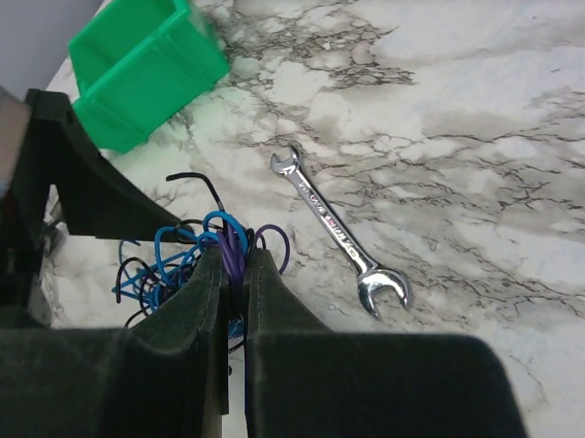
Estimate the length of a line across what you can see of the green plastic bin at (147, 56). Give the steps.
Real span: about 13.2 cm
Opposite edges: (100, 12), (178, 109)
Apparent span = sqrt((178 - 100)^2 + (109 - 12)^2) = 124 px
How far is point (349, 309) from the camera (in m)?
0.24
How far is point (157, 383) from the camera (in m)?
0.04
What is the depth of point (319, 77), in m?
0.33
